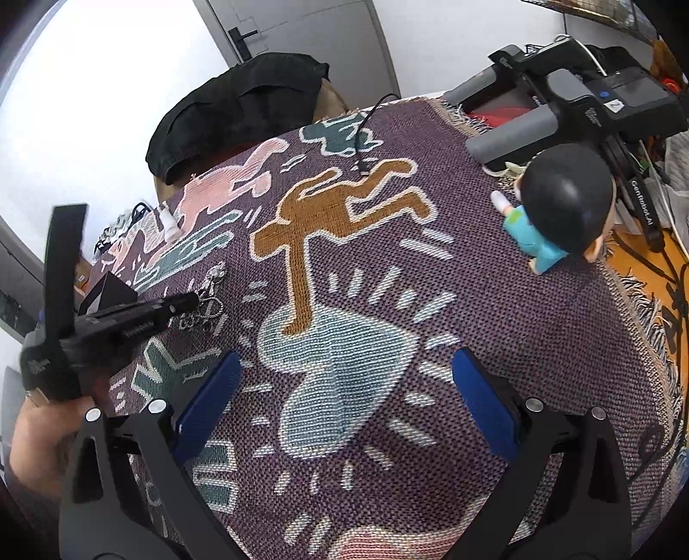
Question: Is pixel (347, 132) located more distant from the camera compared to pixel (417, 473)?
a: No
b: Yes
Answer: b

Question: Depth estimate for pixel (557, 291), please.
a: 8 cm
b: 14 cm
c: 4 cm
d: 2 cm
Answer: b

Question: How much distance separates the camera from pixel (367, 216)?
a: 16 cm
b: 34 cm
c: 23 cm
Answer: c

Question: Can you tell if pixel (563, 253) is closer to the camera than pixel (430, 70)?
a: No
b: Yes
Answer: b

